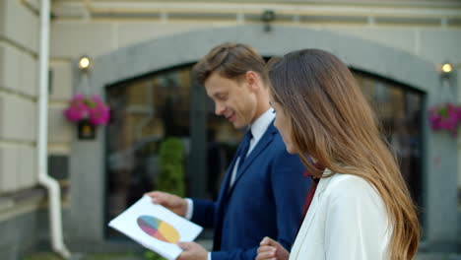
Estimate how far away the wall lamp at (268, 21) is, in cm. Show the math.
Opposite edges: (271, 10), (264, 31)
Physical span ≈ 28.3 cm
Apparent span = √((271 - 264)² + (31 - 10)²) = 22 px
Focal length ≈ 440 px
Distance from the camera = focal length · physical span / apparent span = 440 · 28.3 / 22 = 566.0 cm
